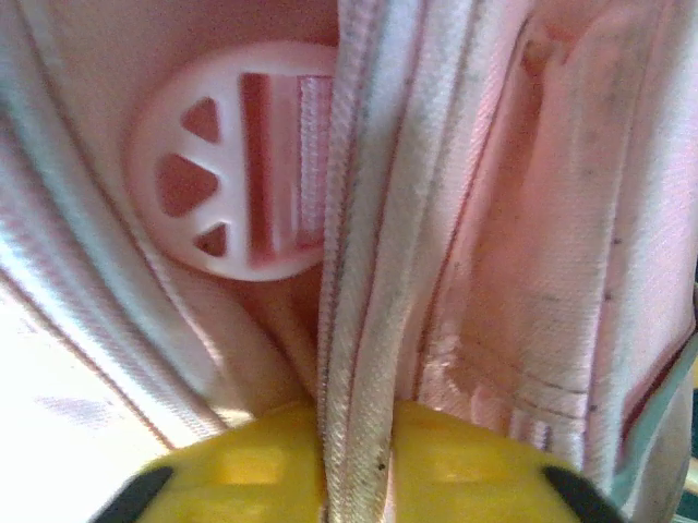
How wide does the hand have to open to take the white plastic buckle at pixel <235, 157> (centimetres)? The real width of the white plastic buckle at pixel <235, 157> is roughly 3.3 cm.
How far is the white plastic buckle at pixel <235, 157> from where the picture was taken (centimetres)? The white plastic buckle at pixel <235, 157> has a depth from the camera of 7.4 cm.
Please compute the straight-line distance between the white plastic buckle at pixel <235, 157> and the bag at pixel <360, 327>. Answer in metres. From the white plastic buckle at pixel <235, 157> to the bag at pixel <360, 327> it is 0.037 m.
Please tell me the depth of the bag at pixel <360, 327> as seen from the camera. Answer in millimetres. The bag at pixel <360, 327> appears at a camera distance of 80 mm.
